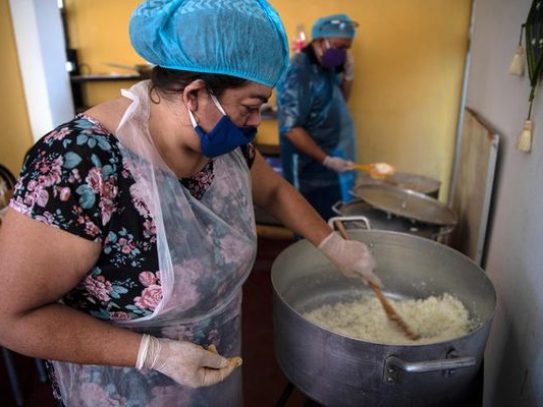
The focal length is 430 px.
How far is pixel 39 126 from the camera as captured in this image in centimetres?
316

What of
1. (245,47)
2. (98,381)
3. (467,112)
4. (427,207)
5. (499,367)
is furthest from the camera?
(467,112)

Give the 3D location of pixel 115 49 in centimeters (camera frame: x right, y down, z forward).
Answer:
(-127, -126, 351)

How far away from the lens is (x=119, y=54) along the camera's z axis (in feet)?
11.5

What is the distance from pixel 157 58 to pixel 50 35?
2.74m

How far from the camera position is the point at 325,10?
2.94 meters

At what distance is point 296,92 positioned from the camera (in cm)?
220

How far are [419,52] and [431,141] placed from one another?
0.60m

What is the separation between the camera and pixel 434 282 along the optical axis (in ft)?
4.44

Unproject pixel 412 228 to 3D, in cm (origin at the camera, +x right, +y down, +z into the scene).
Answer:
(53, 9, 164)

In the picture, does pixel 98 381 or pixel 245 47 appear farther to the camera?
pixel 98 381

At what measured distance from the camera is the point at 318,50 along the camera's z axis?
226 centimetres

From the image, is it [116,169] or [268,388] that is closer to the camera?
[116,169]

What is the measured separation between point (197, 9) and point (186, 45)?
0.19 ft

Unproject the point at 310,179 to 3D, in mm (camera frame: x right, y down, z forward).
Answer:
(219, -136, 2439)

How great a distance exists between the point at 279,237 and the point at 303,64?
1578 mm

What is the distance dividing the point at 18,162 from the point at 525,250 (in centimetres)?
342

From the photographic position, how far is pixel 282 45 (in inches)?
31.1

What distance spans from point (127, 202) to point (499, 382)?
1.17 metres

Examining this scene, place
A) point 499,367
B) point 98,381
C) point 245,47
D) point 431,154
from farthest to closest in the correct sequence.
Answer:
point 431,154
point 499,367
point 98,381
point 245,47

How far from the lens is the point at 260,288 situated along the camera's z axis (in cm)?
274

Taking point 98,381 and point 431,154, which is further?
point 431,154

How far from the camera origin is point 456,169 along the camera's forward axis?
252 cm
